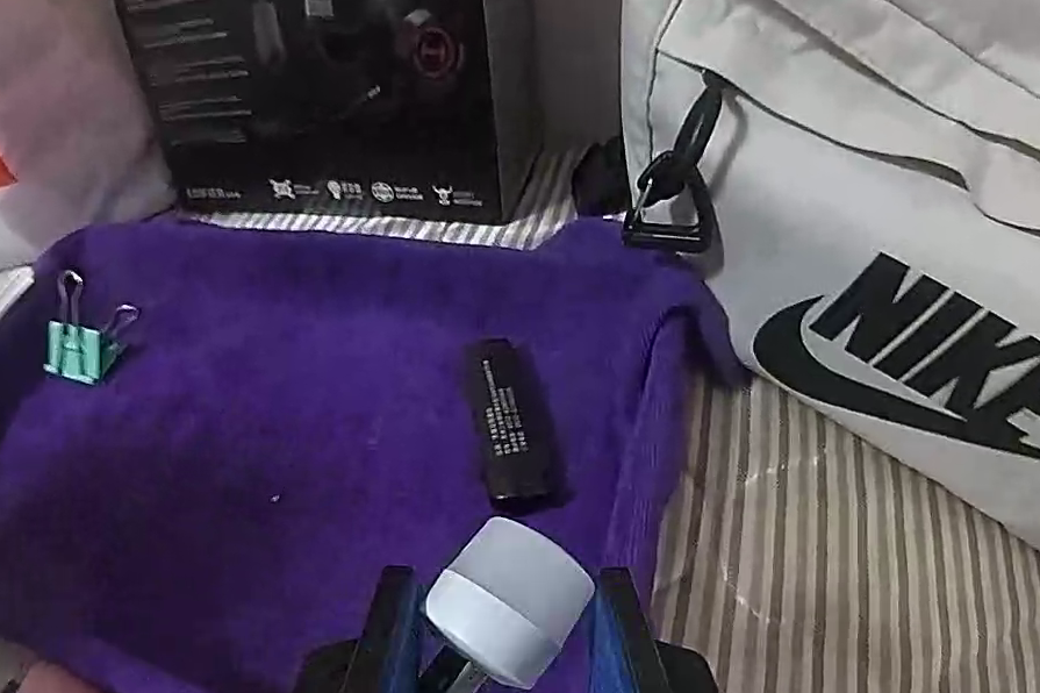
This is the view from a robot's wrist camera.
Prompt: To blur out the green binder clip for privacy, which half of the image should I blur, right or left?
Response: left

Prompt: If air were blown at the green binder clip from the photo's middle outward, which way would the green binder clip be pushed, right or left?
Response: left

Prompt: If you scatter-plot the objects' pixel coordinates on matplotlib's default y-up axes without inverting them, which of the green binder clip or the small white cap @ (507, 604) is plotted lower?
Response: the green binder clip

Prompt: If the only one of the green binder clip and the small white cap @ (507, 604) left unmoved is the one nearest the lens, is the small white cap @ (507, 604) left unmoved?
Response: yes

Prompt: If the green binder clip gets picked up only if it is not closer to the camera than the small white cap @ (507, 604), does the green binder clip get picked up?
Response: yes

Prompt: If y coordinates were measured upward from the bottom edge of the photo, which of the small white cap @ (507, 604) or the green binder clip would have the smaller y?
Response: the small white cap

